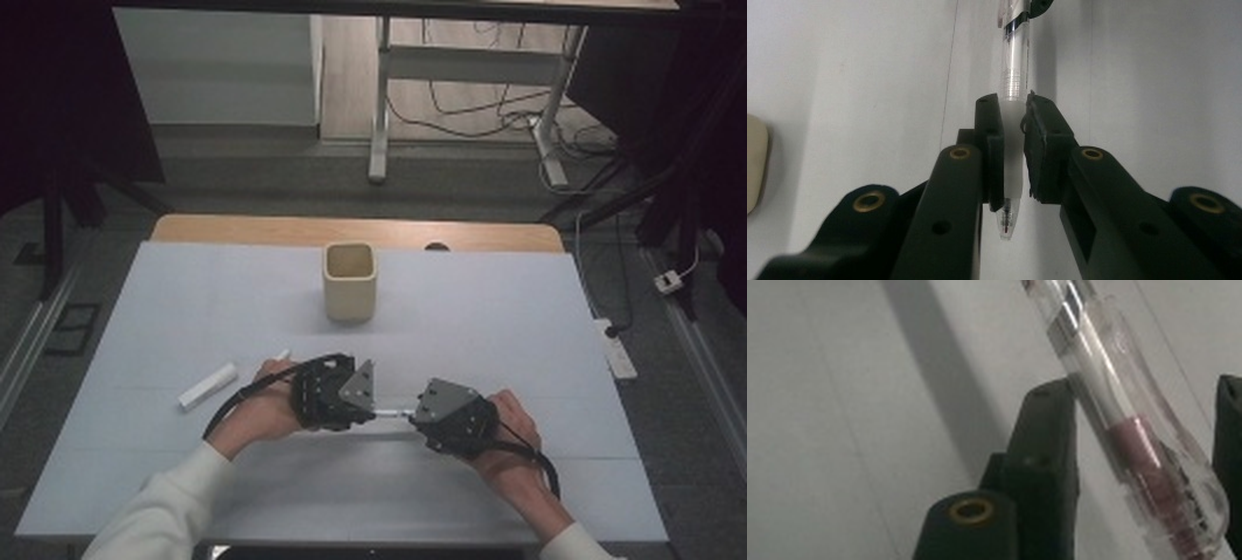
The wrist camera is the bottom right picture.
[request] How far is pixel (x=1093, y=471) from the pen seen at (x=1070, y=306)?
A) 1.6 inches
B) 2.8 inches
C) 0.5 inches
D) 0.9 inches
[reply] B
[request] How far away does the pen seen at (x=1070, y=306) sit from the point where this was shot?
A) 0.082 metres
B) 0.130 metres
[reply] A
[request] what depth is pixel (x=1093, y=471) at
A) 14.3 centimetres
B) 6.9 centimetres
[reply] A
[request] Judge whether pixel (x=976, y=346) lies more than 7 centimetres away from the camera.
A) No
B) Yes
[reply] B
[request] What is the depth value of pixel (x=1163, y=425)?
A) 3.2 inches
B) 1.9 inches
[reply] A
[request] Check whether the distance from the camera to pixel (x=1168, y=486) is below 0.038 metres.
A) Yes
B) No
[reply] B
